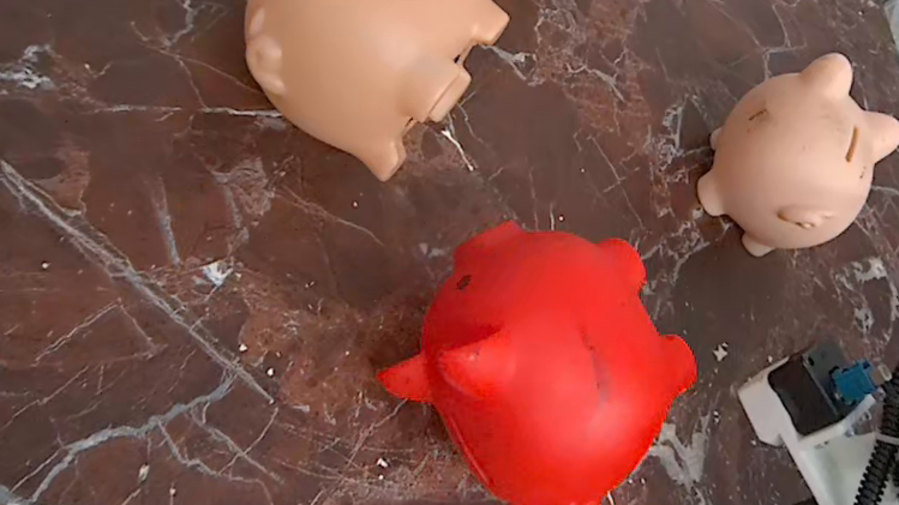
Question: To carry the peach-tan piggy bank at (372, 10) over to the red piggy bank at (549, 370), should the arm head toward the right side of the frame?
Answer: Yes.

Question: To pan the camera from the peach-tan piggy bank at (372, 10) toward the red piggy bank at (549, 370), which way should it turn, right or left?
Answer: Right.

Question: If you read the image row by row starting at the bottom edge, which of the peach-tan piggy bank at (372, 10) or the red piggy bank at (549, 370) comes up first?
Answer: The red piggy bank.

